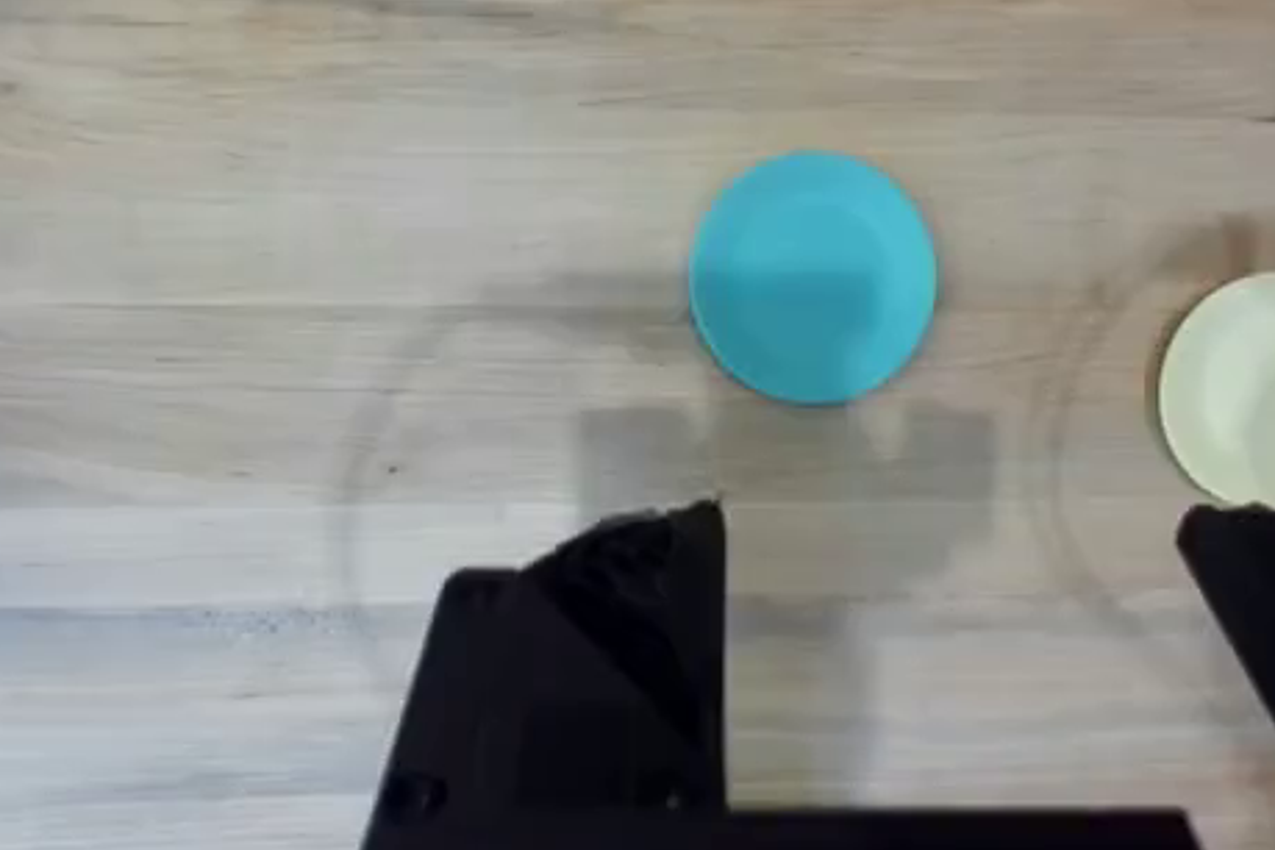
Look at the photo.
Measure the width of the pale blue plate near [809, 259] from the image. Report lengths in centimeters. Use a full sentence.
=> The physical width of the pale blue plate near [809, 259] comes out to 11.4 centimeters.
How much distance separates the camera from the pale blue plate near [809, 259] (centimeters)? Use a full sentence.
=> Seen from the camera, the pale blue plate near [809, 259] lies at a depth of 47.2 centimeters.
